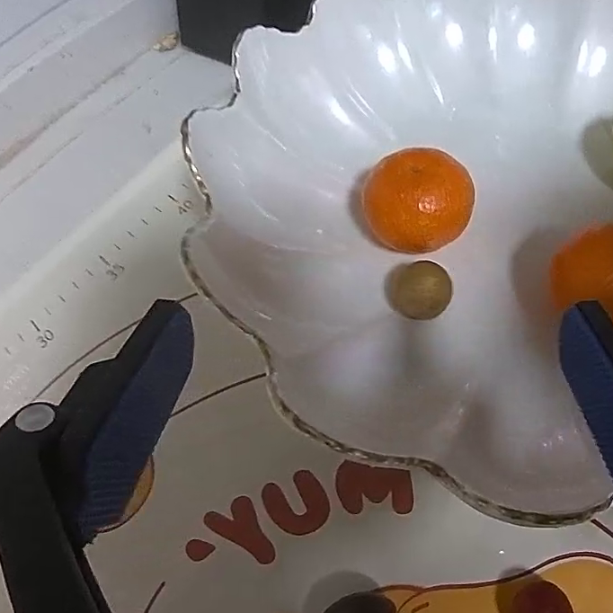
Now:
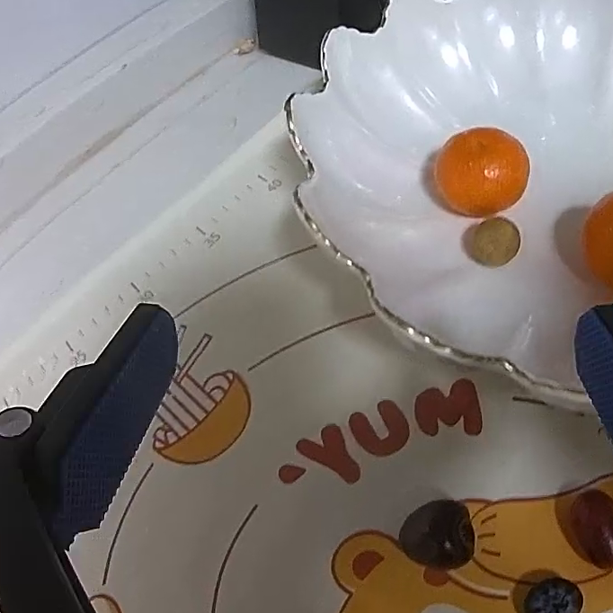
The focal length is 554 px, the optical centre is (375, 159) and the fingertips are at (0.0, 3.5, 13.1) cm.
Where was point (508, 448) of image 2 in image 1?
[443, 526]
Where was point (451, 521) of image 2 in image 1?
out of view
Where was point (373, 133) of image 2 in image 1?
[292, 150]
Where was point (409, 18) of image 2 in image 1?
[340, 14]
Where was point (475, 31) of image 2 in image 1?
[417, 28]
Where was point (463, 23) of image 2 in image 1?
[404, 19]
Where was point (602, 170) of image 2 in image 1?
[561, 193]
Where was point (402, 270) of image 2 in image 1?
[312, 322]
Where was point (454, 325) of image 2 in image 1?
[371, 392]
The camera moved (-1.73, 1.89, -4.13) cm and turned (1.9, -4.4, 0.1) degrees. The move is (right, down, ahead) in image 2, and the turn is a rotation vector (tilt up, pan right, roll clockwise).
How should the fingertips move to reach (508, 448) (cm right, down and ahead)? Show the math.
Same point in image 1: (443, 526)
Lens distortion: too large to triangulate
Depth ≈ 19.8 cm
Right of the camera ≈ 5.4 cm
Down from the camera ≈ 11.7 cm
From the fingertips = (right, down, depth) - fingertips = (5.4, 11.7, 19.8) - (0.0, 3.5, 13.1) = (5.4, 8.2, 6.7) cm
Would closing now pinch that exact spot? no
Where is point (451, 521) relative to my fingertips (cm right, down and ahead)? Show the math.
Same point in image 1: out of view, so can't triangulate
Depth ≈ 16.1 cm
Right of the camera ≈ 2.6 cm
Down from the camera ≈ 12.5 cm
From the fingertips = (right, down, depth) - fingertips = (2.6, 12.5, 16.1) - (0.0, 3.5, 13.1) = (2.6, 9.0, 3.0) cm
Would closing now pinch that exact spot? no
